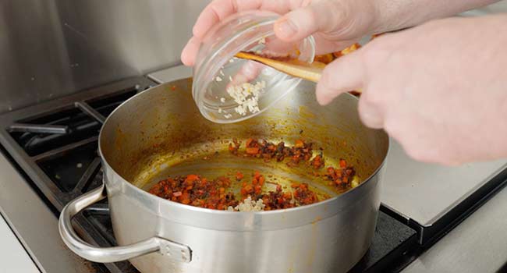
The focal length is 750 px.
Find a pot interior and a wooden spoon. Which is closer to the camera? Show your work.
Pot interior: pixel (205, 144), depth: about 89.1 cm
Wooden spoon: pixel (290, 65), depth: about 65.0 cm
Comparison: 65.0 < 89.1
Closer: wooden spoon
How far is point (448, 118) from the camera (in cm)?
50.4
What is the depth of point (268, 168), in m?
0.844
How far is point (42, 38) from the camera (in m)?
0.915
